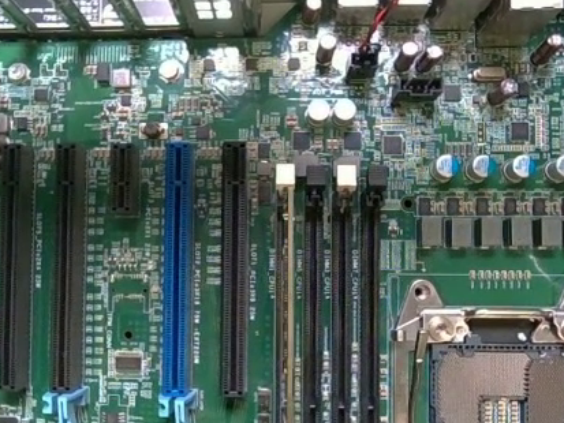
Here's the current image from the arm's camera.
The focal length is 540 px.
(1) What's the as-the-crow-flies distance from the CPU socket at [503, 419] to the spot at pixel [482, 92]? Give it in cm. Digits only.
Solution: 12.0
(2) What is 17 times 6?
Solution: 17 times 6 is 102.
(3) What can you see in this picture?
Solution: It shows a green computer motherboard from above, with long expansion slots, memory slots, capacitors and part of a processor socket.
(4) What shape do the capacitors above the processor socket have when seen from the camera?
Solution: Their tops look round.
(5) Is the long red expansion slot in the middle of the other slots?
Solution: No, that slot is blue.
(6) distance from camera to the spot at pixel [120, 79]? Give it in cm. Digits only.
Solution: 20.6
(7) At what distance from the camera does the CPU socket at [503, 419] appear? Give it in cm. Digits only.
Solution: 19.1
